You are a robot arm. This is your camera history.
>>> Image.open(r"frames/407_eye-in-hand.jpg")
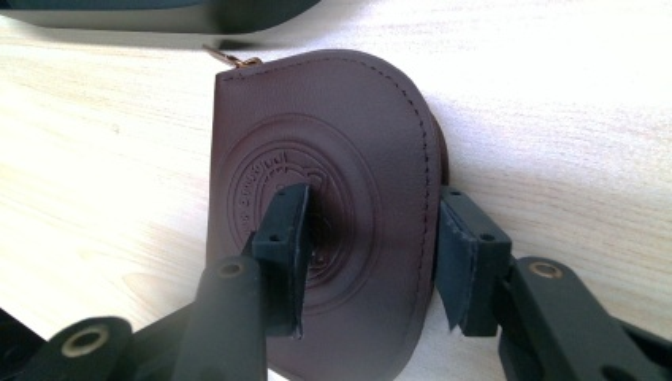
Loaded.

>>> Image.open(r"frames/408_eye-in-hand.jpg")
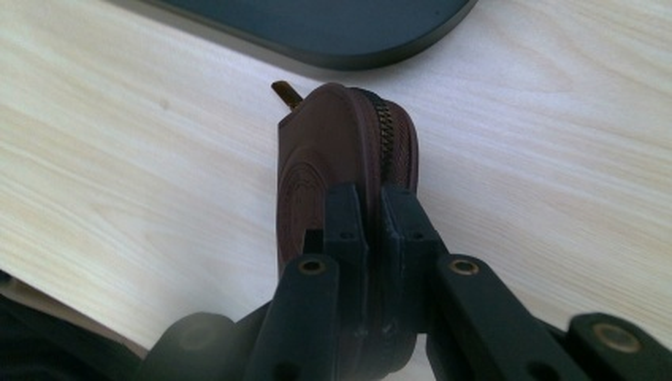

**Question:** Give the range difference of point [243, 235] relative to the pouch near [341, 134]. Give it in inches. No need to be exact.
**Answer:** 4

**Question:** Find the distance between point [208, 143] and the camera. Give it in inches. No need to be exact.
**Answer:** 8

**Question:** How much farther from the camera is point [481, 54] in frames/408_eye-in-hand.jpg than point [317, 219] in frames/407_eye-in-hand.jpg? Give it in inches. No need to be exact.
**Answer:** 3

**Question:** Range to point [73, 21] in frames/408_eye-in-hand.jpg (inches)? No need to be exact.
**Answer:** 8

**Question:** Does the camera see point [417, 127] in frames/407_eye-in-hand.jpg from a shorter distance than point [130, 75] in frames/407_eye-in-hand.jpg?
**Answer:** Yep

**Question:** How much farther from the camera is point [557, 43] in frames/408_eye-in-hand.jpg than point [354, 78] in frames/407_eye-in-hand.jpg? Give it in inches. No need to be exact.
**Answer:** 3

